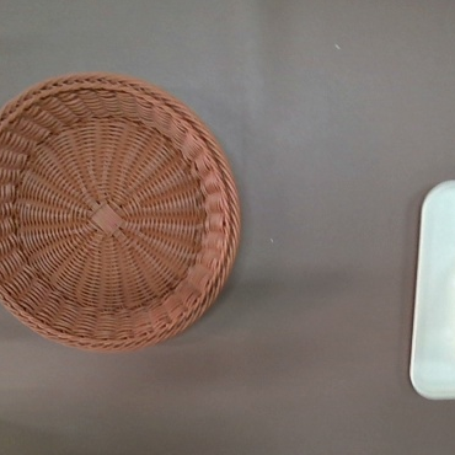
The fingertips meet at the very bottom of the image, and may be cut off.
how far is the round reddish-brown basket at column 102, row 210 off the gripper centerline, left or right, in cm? 12.0cm to the left.
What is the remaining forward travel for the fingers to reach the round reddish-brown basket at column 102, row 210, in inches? Approximately 16.0in.
